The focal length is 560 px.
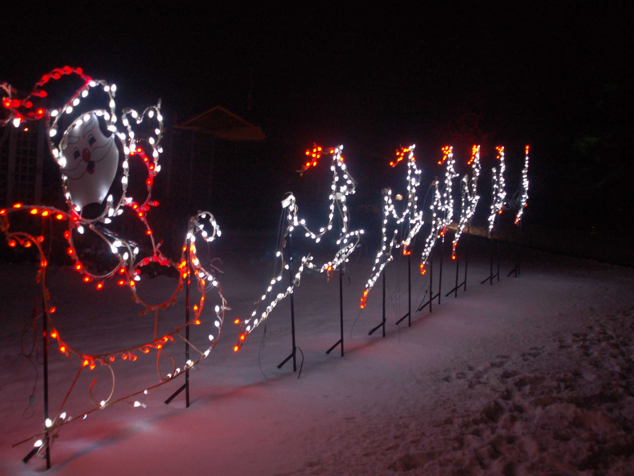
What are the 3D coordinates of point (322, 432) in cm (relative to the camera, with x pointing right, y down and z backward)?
(3, 122, -350)

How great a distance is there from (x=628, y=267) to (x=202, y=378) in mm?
10323

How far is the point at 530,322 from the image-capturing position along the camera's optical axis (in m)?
6.66

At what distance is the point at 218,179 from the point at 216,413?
14.3 m

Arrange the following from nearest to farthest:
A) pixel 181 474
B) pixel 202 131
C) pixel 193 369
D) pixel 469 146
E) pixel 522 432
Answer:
pixel 181 474 < pixel 522 432 < pixel 193 369 < pixel 202 131 < pixel 469 146

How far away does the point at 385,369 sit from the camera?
4.80 m

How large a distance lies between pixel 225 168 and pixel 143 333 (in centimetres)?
1264

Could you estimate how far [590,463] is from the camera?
311 centimetres

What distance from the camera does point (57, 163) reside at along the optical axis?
293cm

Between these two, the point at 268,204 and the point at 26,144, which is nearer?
the point at 26,144

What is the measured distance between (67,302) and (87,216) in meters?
3.68

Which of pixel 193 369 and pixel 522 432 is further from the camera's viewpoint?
pixel 193 369

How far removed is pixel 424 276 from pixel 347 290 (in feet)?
6.06

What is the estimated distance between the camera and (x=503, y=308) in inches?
292

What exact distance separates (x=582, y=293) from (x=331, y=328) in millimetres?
4548

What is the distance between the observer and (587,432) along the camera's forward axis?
3481mm

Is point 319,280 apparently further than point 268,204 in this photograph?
No

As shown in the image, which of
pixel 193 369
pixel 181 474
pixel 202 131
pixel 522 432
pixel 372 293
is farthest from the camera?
pixel 202 131

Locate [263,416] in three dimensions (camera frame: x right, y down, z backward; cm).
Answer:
(-36, 119, -374)

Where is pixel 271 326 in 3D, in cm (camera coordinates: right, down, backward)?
(-52, 101, -637)

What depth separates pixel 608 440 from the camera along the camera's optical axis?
11.0 ft

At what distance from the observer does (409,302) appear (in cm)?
629

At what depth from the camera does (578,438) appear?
3.40 m
